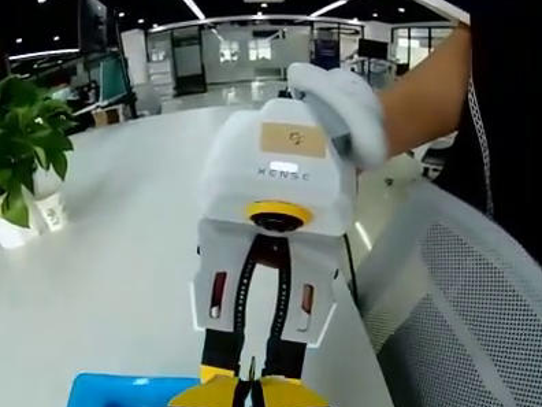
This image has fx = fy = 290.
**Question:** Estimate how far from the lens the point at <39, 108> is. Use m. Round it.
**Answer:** around 0.4 m

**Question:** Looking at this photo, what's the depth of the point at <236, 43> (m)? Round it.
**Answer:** around 5.3 m

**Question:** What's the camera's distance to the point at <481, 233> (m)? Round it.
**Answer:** around 0.2 m

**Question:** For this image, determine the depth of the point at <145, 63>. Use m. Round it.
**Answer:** around 5.1 m

